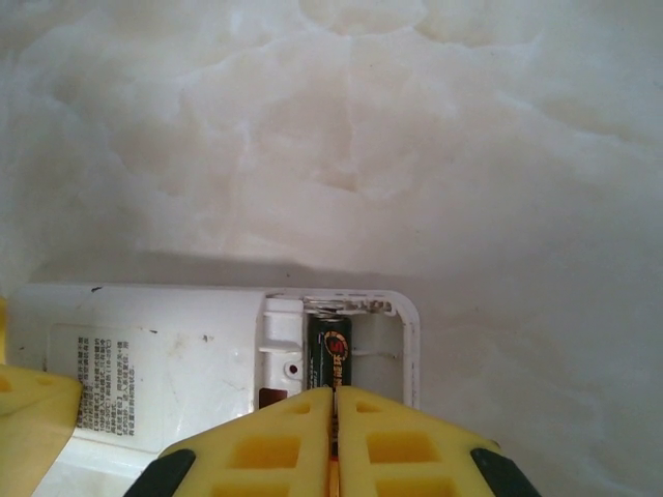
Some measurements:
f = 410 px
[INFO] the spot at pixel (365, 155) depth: 10.8 centimetres.
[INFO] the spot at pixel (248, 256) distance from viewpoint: 11.7 centimetres.
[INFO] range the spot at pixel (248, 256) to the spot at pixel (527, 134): 7.9 centimetres.
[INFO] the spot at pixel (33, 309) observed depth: 12.0 centimetres.
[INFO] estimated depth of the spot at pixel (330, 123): 11.1 centimetres.
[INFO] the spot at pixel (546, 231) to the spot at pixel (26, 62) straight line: 18.4 centimetres.
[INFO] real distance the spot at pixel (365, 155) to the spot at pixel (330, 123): 1.4 centimetres.
